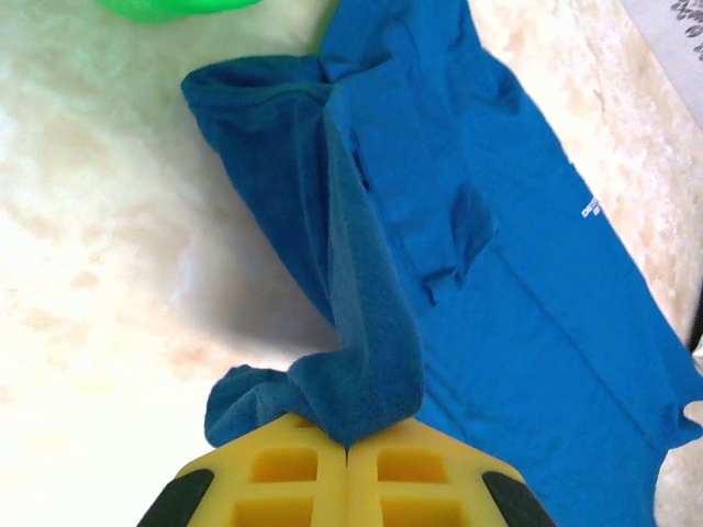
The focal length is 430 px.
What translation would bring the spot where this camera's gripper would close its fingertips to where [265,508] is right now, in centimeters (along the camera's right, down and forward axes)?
(-1.2, -0.1, -3.4)

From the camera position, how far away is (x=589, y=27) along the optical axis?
1.406 feet

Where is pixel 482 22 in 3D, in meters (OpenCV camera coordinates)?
(0.116, -0.205, 0.358)

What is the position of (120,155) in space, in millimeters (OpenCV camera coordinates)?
(-120, -60, 230)

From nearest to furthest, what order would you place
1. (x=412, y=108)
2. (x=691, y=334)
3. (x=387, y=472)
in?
1. (x=387, y=472)
2. (x=412, y=108)
3. (x=691, y=334)

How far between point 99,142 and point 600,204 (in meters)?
0.45

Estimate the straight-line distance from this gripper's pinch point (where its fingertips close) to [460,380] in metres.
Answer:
0.28

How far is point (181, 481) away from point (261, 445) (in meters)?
0.01

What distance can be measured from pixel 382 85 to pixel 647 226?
0.39 metres

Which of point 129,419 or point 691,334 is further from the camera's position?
point 691,334

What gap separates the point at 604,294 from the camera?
1.414 ft

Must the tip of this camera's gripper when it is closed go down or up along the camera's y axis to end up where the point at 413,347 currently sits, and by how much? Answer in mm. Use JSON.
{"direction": "up", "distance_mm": 20}

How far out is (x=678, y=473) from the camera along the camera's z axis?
528mm

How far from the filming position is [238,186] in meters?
0.24

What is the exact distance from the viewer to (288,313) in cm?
27.7

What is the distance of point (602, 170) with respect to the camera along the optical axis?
0.44 m

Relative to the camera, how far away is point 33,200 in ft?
0.69

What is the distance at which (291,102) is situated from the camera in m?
0.23

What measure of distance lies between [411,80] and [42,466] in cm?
31.5

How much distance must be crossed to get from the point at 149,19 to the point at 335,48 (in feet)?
0.36

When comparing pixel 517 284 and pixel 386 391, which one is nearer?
pixel 386 391

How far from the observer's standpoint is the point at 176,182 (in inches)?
9.59

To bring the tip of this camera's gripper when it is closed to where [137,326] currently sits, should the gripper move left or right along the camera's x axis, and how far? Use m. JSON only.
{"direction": "left", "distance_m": 0.114}

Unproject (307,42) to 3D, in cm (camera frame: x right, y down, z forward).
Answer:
(-2.4, -14.7, 28.1)

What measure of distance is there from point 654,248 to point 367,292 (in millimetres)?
547

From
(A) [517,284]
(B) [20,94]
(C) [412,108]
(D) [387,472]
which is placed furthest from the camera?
(A) [517,284]

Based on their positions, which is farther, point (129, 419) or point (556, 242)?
point (556, 242)
